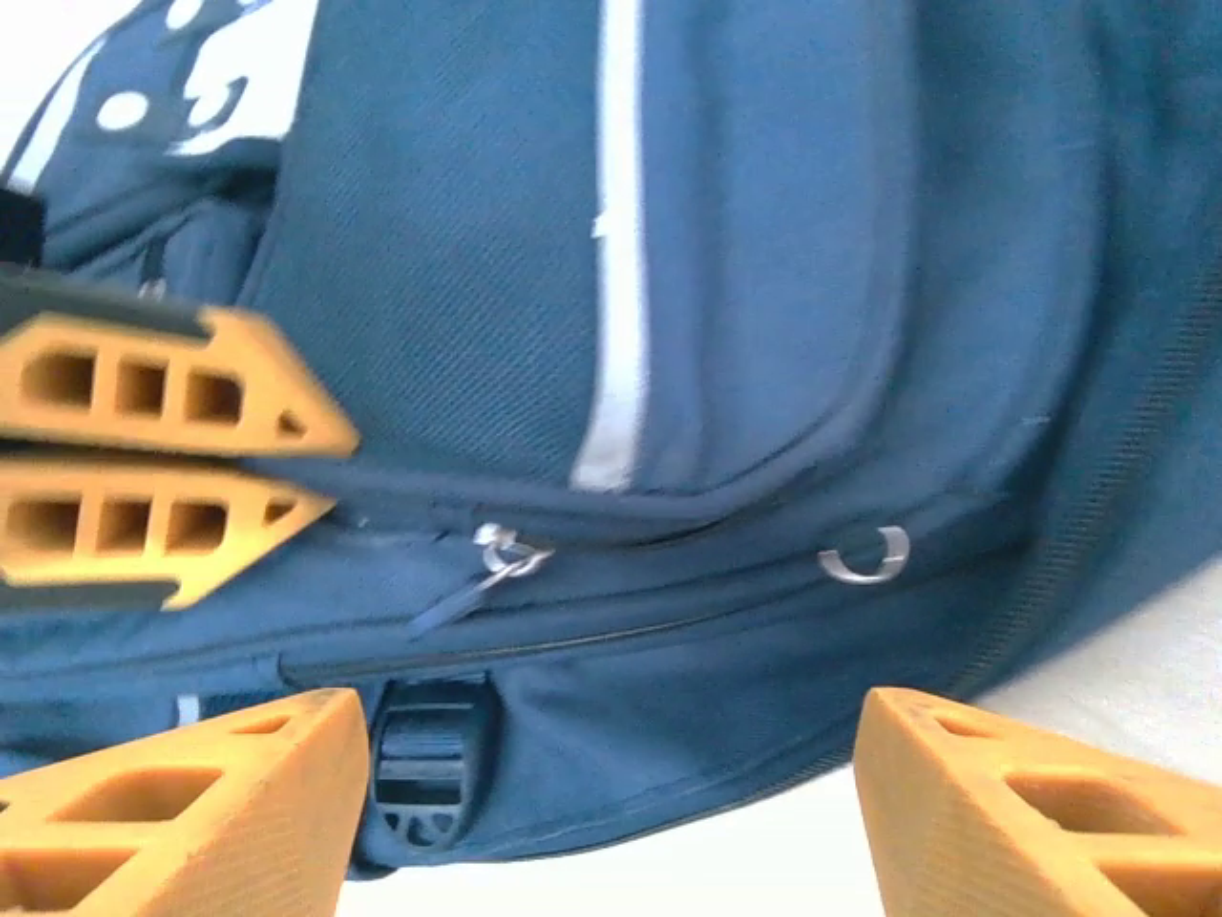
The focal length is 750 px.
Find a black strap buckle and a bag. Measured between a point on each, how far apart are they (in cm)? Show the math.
Black strap buckle: at (434, 726), depth ≈ 19.0 cm
Bag: at (760, 342), depth ≈ 14.0 cm
Gap in the image plane ≈ 11.5 cm
Depth gap = 19.0 - 14.0 = 5.0 cm
Total distance = sqrt(gap in the image plane^2 + depth gap^2) = sqrt(11.5^2 + 5.0^2) = 12.5 cm
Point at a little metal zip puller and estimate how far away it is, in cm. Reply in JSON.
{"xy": [510, 558], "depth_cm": 16.0}
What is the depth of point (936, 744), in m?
0.08
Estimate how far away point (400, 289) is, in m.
0.17
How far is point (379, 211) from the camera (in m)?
0.18
